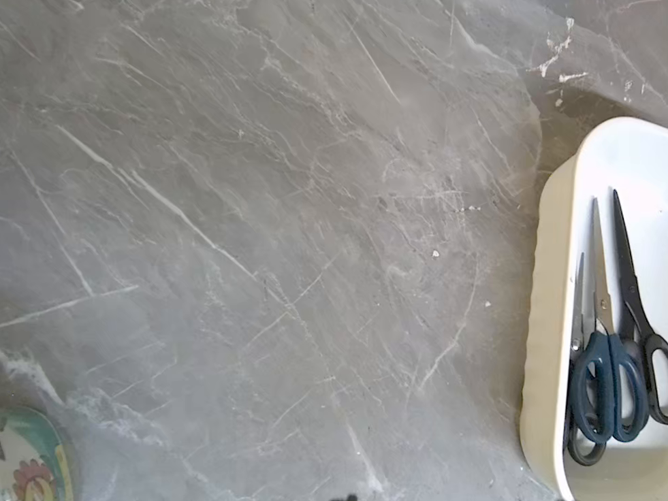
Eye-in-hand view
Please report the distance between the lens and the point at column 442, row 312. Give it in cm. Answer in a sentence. I'd estimate 29.6 cm.
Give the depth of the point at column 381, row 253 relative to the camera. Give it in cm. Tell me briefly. Somewhere near 29.8 cm.
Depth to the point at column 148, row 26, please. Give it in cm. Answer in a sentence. That's 30.4 cm.
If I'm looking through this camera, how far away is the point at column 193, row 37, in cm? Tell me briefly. About 30.6 cm from the camera.
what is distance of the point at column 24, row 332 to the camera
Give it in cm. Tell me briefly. 27.3 cm.
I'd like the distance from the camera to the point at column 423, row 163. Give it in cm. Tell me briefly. Approximately 31.1 cm.
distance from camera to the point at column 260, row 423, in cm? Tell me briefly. About 27.6 cm from the camera.
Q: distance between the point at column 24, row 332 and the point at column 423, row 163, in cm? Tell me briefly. Roughly 23.5 cm.
